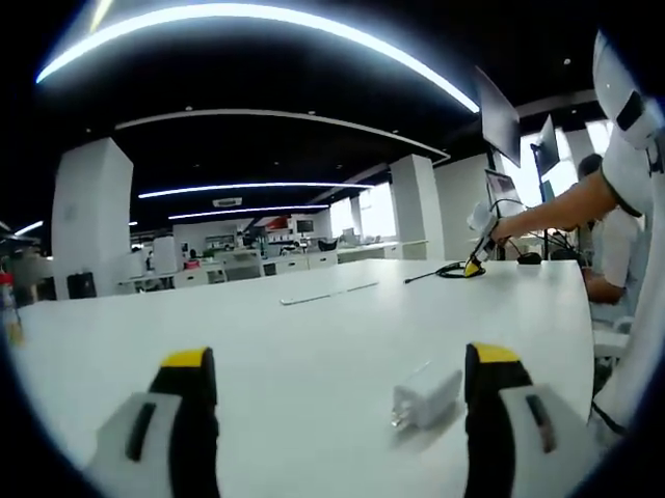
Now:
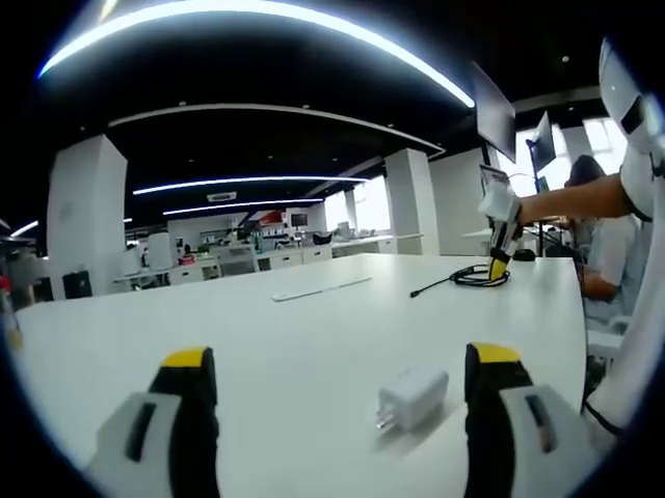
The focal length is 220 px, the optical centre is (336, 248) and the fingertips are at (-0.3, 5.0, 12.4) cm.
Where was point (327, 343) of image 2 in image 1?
[336, 345]
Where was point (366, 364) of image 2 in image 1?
[376, 365]
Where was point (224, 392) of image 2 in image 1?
[225, 392]
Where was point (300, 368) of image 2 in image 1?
[309, 369]
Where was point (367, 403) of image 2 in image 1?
[379, 402]
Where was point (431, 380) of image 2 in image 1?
[445, 379]
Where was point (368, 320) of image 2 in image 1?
[376, 322]
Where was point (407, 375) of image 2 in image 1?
[420, 373]
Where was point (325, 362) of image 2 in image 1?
[335, 363]
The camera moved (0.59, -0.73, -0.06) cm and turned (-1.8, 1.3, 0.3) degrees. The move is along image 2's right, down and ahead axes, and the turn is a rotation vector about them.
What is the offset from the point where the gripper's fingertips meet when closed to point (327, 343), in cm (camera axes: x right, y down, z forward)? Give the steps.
Same point in image 1: (336, 345)
Lens distortion: small
Without the rotation = (336, 345) rotated by (1.8, -1.3, -0.3) degrees = (332, 337)
Parallax in y = 337 − 343 = -6 px, too small to triangulate
Estimated depth ≈ 28.0 cm
Right of the camera ≈ -1.2 cm
Down from the camera ≈ 13.1 cm
From the fingertips = (right, down, depth) − fingertips = (-1.2, 13.1, 28.0) − (-0.3, 5.0, 12.4) = (-0.9, 8.1, 15.6) cm
Between the fingers? no
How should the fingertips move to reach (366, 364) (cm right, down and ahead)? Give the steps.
Same point in image 1: (376, 365)
Lens distortion: too large to triangulate
Estimated depth ≈ 21.8 cm
Right of the camera ≈ 3.3 cm
Down from the camera ≈ 13.0 cm
From the fingertips = (right, down, depth) − fingertips = (3.3, 13.0, 21.8) − (-0.3, 5.0, 12.4) = (3.6, 8.0, 9.4) cm
Between the fingers? no
